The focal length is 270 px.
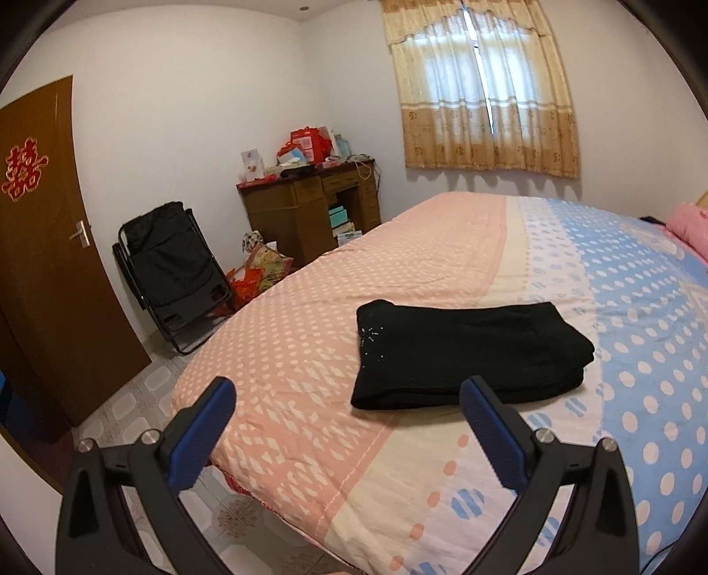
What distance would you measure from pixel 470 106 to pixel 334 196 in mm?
1469

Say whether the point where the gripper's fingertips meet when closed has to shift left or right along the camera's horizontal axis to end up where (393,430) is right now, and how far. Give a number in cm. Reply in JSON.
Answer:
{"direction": "right", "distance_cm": 4.5}

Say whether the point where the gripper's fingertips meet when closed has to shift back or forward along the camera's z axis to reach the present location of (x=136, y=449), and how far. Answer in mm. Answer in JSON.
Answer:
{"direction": "back", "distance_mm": 79}

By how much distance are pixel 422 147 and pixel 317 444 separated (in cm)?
241.1

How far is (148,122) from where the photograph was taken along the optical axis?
45.81 inches

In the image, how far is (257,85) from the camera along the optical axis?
5.647 ft

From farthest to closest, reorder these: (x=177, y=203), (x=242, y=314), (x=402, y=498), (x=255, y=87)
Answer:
(x=255, y=87) > (x=177, y=203) > (x=242, y=314) > (x=402, y=498)

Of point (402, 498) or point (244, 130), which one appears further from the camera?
point (244, 130)

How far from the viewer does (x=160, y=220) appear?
4.532ft

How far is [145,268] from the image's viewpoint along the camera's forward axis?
50.52 inches

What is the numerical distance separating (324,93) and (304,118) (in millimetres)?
427

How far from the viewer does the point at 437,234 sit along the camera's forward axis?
73.0 centimetres

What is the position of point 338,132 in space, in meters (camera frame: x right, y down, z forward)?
(-0.081, -1.724, 2.381)

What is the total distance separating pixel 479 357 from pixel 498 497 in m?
0.16

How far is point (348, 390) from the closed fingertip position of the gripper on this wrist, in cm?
16.6

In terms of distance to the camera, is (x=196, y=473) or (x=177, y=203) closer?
(x=196, y=473)

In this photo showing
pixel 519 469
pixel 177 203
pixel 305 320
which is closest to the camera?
pixel 519 469

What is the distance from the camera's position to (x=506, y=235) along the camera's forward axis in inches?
26.55

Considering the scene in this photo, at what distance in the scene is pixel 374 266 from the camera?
566mm

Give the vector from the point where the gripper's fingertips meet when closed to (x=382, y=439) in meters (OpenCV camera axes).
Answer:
(0.035, 0.095, 0.097)

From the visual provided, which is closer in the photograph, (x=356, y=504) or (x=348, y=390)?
(x=356, y=504)

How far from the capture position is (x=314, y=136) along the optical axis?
2.07 metres

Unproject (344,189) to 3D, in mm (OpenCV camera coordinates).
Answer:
(-14, -937, 2119)

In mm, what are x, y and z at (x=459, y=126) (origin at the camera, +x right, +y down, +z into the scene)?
(929, -1436, 1734)

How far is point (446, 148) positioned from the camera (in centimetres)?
189.2

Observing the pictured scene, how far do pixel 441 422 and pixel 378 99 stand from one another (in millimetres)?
2673

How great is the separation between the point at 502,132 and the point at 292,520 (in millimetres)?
2419
